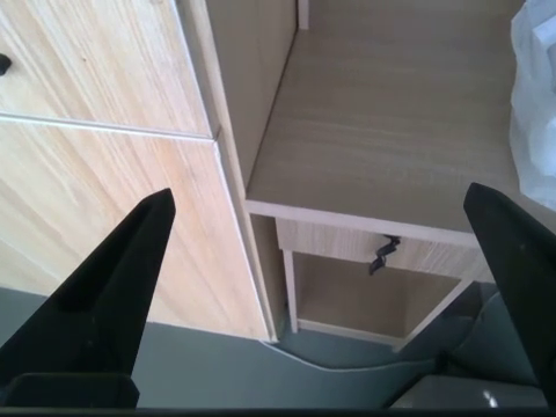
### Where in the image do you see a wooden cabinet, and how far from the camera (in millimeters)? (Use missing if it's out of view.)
(85, 139), 370 mm

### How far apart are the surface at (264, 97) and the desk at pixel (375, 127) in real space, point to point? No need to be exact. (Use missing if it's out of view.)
Around 147 mm, point to point.

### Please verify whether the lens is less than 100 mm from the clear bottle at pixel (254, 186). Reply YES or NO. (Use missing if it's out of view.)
missing

